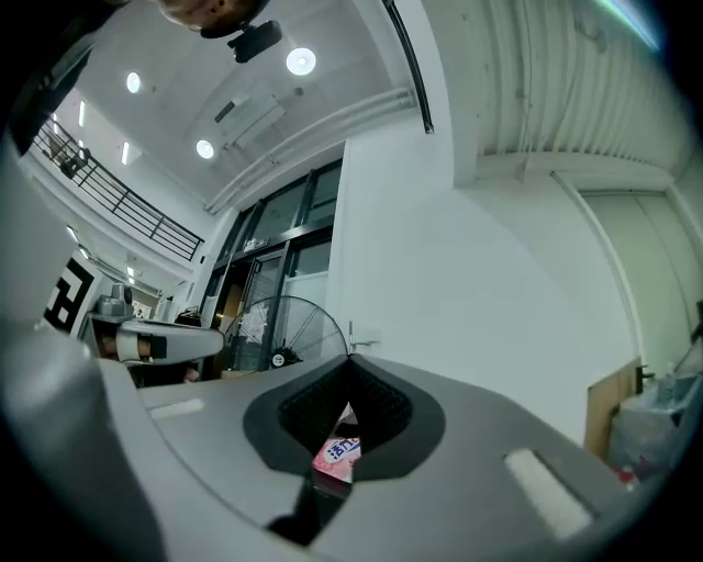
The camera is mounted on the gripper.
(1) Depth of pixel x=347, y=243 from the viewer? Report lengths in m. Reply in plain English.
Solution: 1.41 m.
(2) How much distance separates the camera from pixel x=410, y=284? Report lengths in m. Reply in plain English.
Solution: Around 1.04 m.
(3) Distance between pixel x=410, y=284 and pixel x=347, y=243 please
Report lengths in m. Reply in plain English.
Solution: The distance is about 0.65 m.
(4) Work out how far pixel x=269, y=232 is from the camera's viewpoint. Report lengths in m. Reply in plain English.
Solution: I'd say 2.85 m.
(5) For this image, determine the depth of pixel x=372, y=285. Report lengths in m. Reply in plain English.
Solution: Close to 1.14 m.
